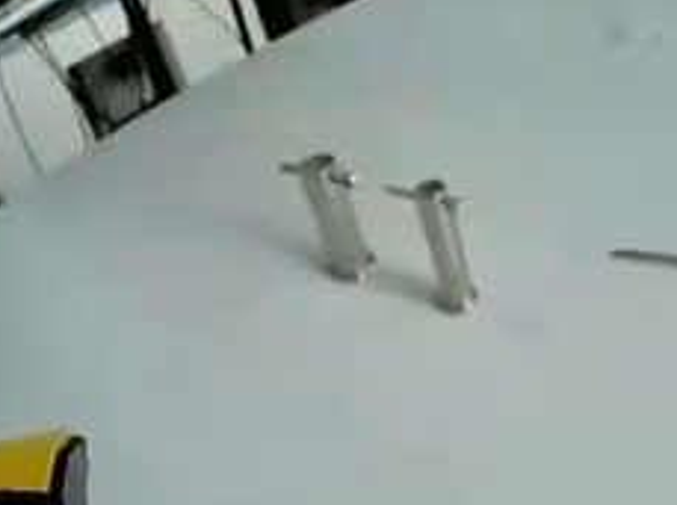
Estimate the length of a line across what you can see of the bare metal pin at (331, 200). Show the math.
Physical size ≈ 6.6 cm
Edge pixels: (311, 156), (363, 272)
Size in the image = √((363 - 311)² + (272 - 156)²) = 127 px
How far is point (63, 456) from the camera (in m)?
0.089
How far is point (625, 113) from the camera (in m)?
0.399
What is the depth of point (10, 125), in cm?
185.9
